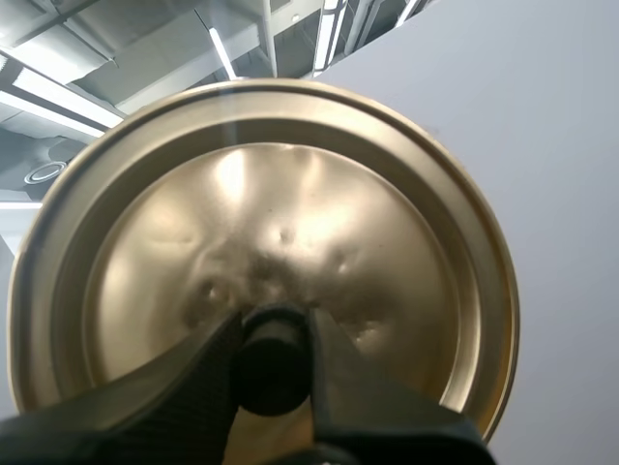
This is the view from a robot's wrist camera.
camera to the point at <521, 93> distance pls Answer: around 1.3 feet
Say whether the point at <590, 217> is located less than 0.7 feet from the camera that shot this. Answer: no
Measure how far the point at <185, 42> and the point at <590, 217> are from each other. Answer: around 9.1 feet
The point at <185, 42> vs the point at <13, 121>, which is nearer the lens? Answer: the point at <13, 121>
